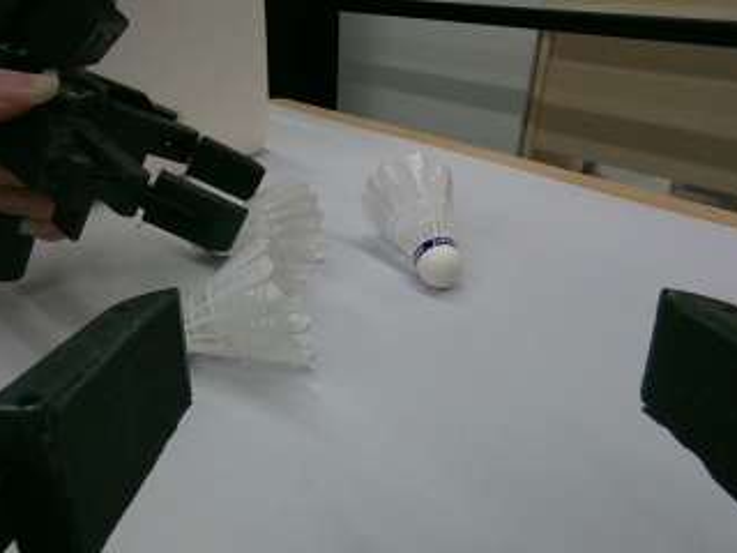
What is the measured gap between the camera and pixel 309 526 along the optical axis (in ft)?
0.537

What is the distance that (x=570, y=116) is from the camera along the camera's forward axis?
1.418m

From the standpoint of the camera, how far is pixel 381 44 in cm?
164.5

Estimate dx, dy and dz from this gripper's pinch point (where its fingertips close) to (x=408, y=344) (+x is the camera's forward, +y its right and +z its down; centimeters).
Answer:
(13.3, 1.1, 2.7)

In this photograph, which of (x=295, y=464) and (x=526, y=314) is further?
(x=526, y=314)

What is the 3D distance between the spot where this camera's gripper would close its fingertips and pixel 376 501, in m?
0.093

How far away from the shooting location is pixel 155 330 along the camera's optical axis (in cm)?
8.0

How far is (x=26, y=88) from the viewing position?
0.199m

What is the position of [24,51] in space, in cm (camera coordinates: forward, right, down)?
(21.4, -14.8, -9.7)

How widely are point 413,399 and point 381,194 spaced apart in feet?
0.449

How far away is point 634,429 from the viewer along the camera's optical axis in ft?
0.661

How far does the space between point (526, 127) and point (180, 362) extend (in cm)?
155.1

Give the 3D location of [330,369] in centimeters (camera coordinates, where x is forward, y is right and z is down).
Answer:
(22.9, -1.7, 4.3)

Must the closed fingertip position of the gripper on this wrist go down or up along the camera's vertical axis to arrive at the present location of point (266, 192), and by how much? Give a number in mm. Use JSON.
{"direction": "up", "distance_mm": 56}

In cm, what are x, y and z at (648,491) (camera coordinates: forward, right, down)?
(17.7, 10.0, 7.7)

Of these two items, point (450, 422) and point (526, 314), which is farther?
point (526, 314)

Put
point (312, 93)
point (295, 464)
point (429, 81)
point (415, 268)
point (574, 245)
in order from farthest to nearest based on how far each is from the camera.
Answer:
point (429, 81), point (312, 93), point (574, 245), point (415, 268), point (295, 464)

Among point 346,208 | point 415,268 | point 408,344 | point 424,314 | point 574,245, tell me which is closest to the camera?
point 408,344

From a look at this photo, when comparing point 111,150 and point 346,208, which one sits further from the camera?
point 346,208

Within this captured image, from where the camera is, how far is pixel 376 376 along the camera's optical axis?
22.6cm

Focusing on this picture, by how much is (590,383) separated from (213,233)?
0.182 m

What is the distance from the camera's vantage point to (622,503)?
6.82 inches

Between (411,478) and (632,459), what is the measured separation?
0.085m

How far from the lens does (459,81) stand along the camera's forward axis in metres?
1.529

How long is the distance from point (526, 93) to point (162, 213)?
1.408m

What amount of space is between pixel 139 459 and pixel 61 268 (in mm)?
272

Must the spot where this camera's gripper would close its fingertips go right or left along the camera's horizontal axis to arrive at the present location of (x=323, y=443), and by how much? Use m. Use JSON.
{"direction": "left", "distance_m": 0.026}
